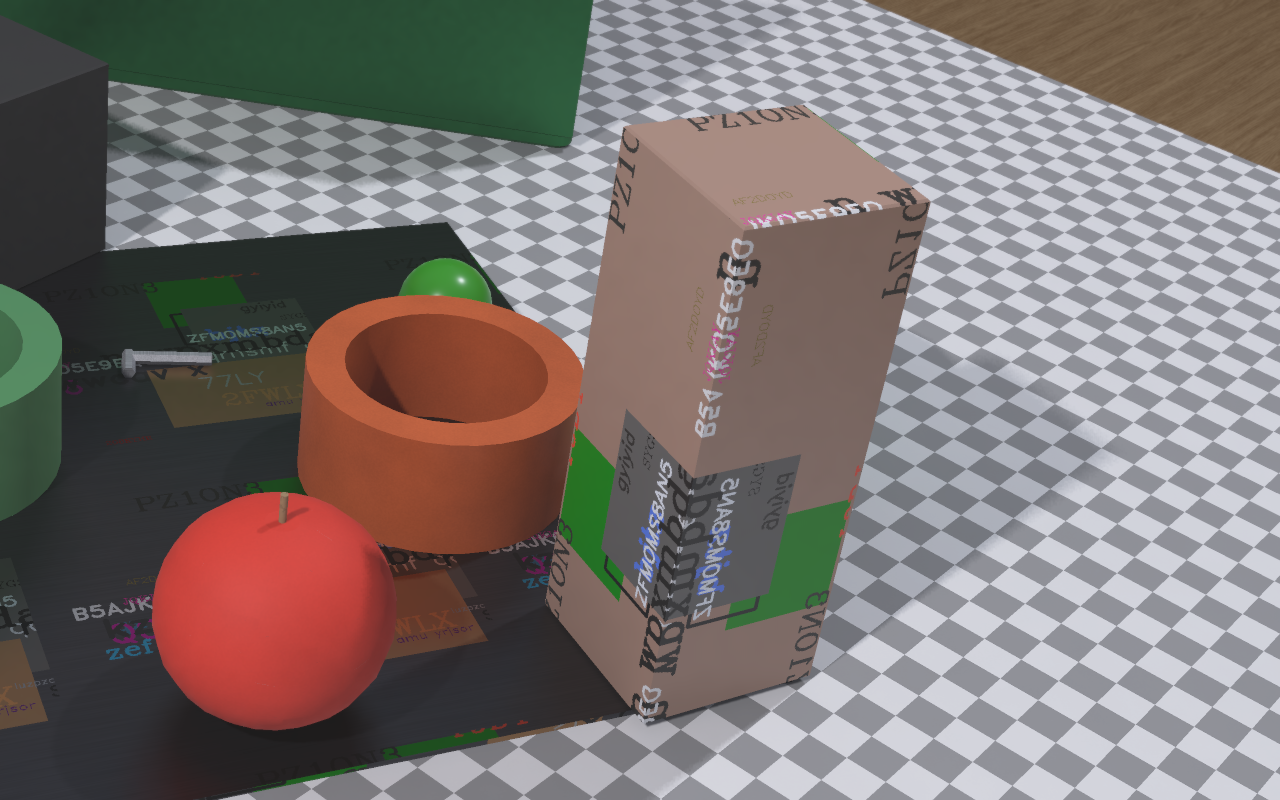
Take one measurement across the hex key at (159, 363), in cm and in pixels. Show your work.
Real span ≈ 3.5 cm
Endpoints: (122, 363), (211, 363)
Span in pixels = 211 - 122 = 89 px
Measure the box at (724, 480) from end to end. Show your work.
Real span ≈ 20.4 cm
Endpoints: (687, 710), (786, 107)
Span in pixels = sqrt((786 - 687)^2 + (710 - 107)^2) = 611 px
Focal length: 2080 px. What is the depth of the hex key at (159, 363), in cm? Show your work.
Depth = focal length * real span / span in pixels = 2080 * 3.5 / 89 = 81.8 cm
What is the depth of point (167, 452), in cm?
78.4
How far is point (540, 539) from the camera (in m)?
0.774
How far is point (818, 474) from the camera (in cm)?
67.2
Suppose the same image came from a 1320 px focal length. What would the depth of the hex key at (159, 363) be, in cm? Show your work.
Depth = focal length * real span / span in pixels = 1320 * 3.5 / 89 = 51.9 cm
